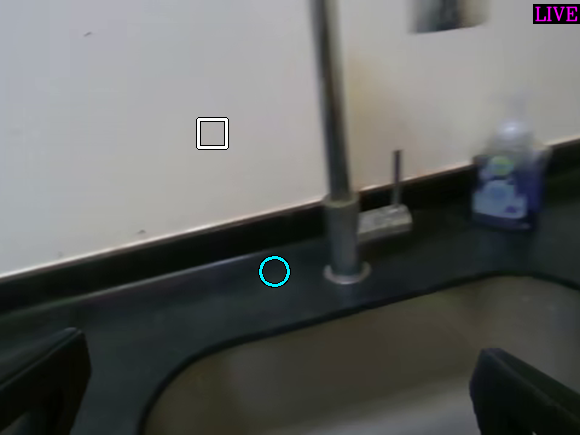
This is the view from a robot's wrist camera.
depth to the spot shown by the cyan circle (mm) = 481
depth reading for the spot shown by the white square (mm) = 456
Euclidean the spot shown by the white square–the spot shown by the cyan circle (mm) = 179
